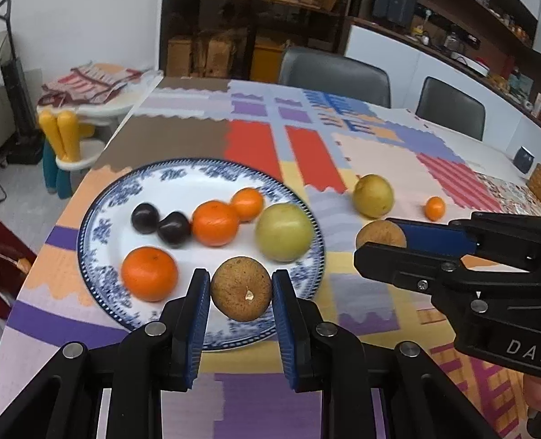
The spot at pixel (131,336) appears at a camera distance of 70 millimeters.
The spot at pixel (249,331) appears at a camera distance of 176 millimeters.
Seen from the camera, the spot at pixel (192,416) lies at a depth of 135 millimeters.
Weighing the spot at pixel (408,324) against the spot at pixel (414,346) for camera distance, the nearer is the spot at pixel (414,346).
The range from the camera to the spot at pixel (280,415) is 148 millimeters.
The real-world distance between the spot at pixel (192,416) and the spot at pixel (414,346) is approximately 139 millimeters.
